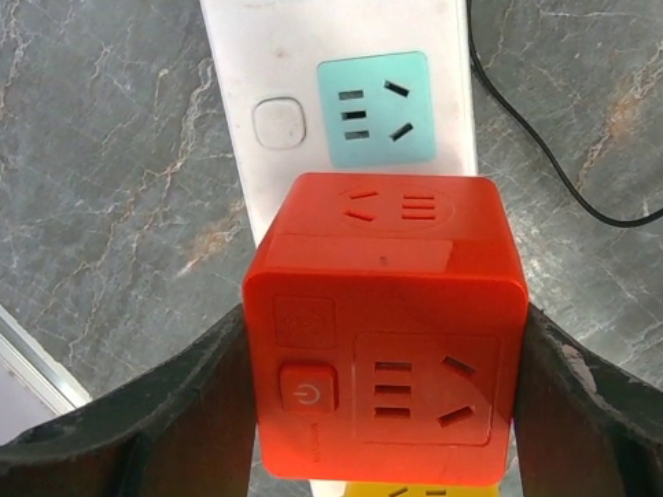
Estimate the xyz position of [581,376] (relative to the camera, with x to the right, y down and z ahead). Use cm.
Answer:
(4.0, 2.1, 9.2)

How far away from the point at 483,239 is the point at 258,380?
2.26 inches

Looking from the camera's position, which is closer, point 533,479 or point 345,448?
point 533,479

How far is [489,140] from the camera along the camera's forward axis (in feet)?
0.68

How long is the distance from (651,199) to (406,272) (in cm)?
13.5

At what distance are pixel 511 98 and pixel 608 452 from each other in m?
0.15

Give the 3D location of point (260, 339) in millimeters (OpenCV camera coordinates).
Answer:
(-14, 19, 127)

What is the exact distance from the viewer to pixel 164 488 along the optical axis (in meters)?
0.08

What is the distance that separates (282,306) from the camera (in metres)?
0.12

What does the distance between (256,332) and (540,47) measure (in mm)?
137

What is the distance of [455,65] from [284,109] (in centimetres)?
5.4

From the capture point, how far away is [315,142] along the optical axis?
19.0cm

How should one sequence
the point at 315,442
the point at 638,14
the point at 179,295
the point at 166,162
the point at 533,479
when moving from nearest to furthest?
the point at 533,479 < the point at 315,442 < the point at 638,14 < the point at 166,162 < the point at 179,295

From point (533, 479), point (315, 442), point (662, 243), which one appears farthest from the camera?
point (662, 243)

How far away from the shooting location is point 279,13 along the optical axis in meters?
0.18

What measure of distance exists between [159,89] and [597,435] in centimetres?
19.7

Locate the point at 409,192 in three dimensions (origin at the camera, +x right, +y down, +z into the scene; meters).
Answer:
(0.020, -0.014, 0.151)

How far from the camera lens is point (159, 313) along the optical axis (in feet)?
0.88

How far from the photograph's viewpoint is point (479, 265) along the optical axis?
0.391 feet

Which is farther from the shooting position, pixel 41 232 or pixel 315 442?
pixel 41 232

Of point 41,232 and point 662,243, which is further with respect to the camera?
point 41,232

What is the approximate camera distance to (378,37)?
17.3cm

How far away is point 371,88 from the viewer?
18.0 cm
